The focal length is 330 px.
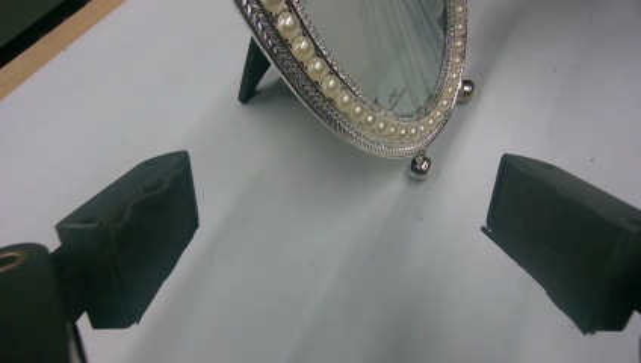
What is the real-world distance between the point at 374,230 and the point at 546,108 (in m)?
0.12

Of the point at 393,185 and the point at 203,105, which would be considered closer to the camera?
the point at 393,185

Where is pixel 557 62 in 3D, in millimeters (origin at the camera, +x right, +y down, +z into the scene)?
(136, -68, 187)

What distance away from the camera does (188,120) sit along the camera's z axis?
8.48 inches

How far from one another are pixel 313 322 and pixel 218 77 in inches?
7.01

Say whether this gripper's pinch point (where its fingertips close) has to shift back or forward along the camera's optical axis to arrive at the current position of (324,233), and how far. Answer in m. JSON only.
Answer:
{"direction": "forward", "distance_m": 0.050}

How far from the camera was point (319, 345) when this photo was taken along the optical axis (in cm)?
13.3

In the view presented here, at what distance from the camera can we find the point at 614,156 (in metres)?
0.15

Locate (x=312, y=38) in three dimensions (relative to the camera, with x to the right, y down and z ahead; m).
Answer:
(-0.003, -0.047, 0.108)

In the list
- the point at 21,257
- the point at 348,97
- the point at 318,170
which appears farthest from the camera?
the point at 318,170

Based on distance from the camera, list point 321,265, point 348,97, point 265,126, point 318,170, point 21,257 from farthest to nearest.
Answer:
point 265,126, point 318,170, point 321,265, point 348,97, point 21,257

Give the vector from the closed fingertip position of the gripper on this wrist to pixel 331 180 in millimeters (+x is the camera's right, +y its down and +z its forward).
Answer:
(1, 4, 65)

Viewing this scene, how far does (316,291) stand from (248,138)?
3.96 inches

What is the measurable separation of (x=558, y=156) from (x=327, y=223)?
116mm

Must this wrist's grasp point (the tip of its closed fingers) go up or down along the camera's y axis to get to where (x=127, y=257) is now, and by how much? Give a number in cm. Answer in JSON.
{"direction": "down", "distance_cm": 2.0}

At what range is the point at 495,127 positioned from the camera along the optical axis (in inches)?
6.76

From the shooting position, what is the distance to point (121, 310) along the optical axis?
0.07 metres

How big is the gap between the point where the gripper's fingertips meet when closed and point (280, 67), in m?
0.04

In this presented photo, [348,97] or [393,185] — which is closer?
[348,97]

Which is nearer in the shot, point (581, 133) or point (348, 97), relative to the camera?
point (348, 97)

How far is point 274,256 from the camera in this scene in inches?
6.15

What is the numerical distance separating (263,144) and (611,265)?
0.535 ft

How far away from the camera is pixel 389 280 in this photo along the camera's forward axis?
0.14m

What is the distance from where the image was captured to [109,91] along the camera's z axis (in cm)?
24.7

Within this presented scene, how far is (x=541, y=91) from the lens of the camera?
0.586ft

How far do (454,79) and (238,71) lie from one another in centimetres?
14.5

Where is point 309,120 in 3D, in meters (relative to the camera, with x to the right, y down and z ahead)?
(-0.007, -0.037, 0.197)
